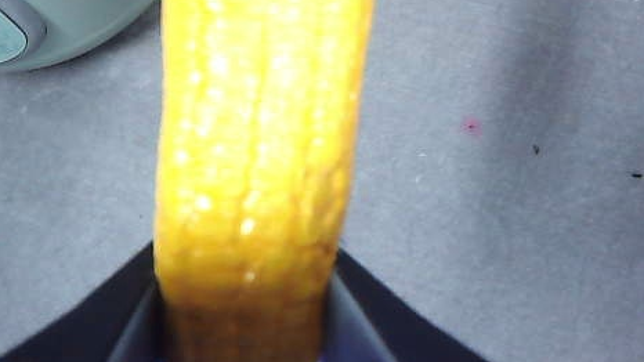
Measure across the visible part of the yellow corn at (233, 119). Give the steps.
Physical span: about 3.1 cm
Opposite edges: (162, 119), (357, 119)
Span in pixels = 357 - 162 = 195 px
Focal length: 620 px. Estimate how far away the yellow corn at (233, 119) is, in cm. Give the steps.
Depth = focal length * physical span / span in pixels = 620 * 3.1 / 195 = 9.9 cm
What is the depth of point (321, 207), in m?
0.101
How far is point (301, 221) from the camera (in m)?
0.101
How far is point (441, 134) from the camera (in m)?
0.369
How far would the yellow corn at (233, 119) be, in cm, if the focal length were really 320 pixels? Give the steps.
Depth = focal length * physical span / span in pixels = 320 * 3.1 / 195 = 5.1 cm
